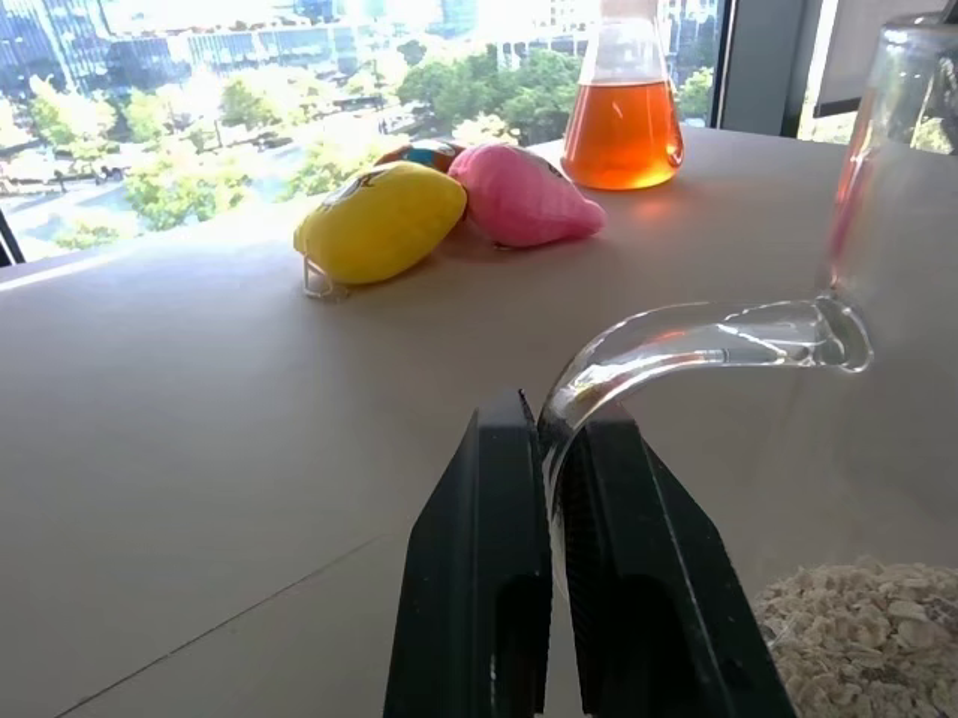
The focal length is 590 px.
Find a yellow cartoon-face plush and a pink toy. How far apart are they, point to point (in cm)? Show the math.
Yellow cartoon-face plush: pixel (374, 228), depth ≈ 32.7 cm
Pink toy: pixel (524, 202), depth ≈ 36.4 cm
Gap across the image ≈ 8.9 cm
Depth gap = 36.4 - 32.7 = 3.7 cm
Straight-line distance = √(gap across the image² + depth gap²) = √(8.9² + 3.7²) = 9.6 cm
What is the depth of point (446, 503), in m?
0.071
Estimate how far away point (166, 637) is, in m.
0.152
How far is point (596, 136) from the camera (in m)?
0.480
